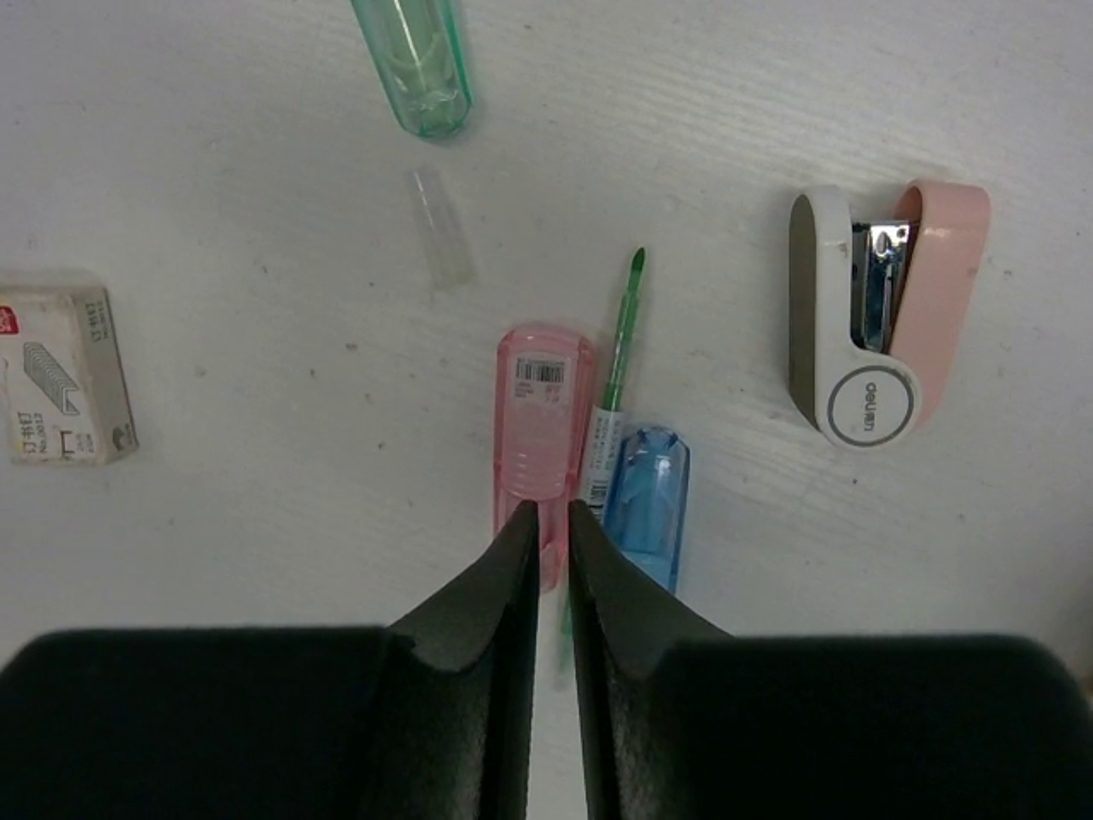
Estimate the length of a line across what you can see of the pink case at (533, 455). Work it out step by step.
True size ~ 2.5 cm
Edge pixels: (494, 454), (579, 458)
Size in pixels = sqrt((579 - 494)**2 + (458 - 454)**2) = 85 px
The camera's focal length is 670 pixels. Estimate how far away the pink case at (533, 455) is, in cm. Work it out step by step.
Distance from the camera = focal length * true size / size in pixels = 670 * 2.5 / 85 = 19.7 cm
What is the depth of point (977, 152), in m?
0.169
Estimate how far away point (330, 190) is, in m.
0.186
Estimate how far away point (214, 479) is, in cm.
21.8
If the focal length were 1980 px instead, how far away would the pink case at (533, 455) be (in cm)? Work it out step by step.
Distance from the camera = focal length * true size / size in pixels = 1980 * 2.5 / 85 = 58.2 cm
